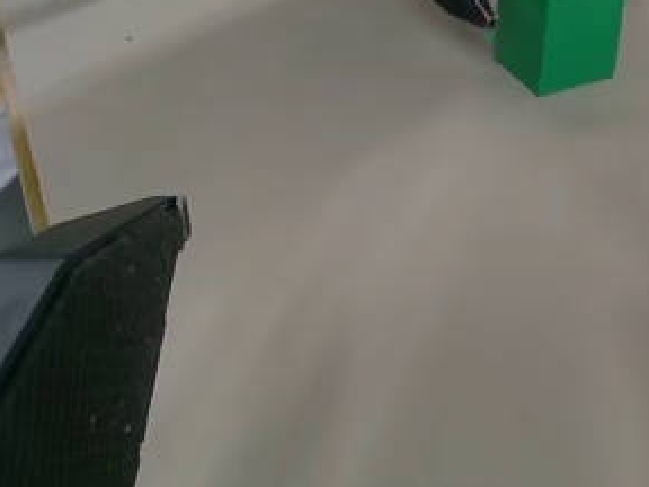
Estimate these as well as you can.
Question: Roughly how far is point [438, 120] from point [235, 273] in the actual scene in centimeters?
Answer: 9.2 centimetres

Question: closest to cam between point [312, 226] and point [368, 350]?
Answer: Point [368, 350]

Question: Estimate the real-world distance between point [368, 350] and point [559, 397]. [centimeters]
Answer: 4.7 centimetres

